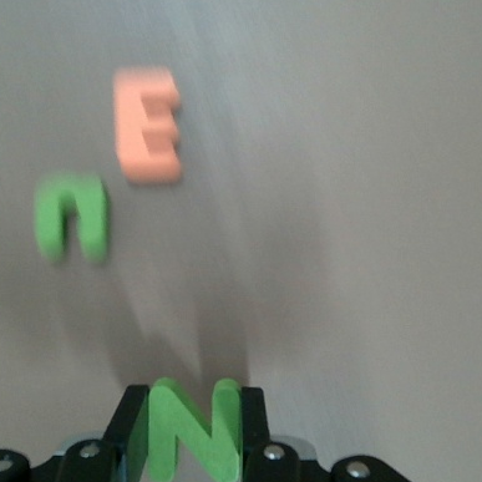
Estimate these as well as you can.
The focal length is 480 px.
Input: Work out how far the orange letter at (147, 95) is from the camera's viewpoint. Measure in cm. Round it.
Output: I'd say 16 cm.
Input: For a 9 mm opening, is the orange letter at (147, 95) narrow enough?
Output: no
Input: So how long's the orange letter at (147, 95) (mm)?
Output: Roughly 39 mm.
